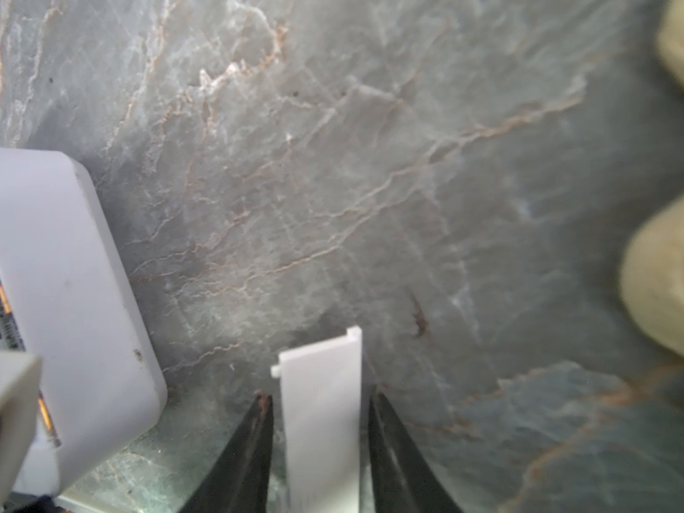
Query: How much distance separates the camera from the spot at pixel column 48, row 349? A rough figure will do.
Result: 10 cm
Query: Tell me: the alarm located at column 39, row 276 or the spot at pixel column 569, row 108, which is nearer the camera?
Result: the spot at pixel column 569, row 108
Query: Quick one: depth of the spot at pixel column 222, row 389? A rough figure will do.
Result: 13 cm
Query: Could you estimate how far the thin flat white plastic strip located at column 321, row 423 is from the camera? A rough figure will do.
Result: 9 cm
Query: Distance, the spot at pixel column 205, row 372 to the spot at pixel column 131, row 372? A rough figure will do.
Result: 3 cm
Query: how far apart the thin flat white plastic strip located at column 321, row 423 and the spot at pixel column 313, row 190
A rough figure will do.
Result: 7 cm
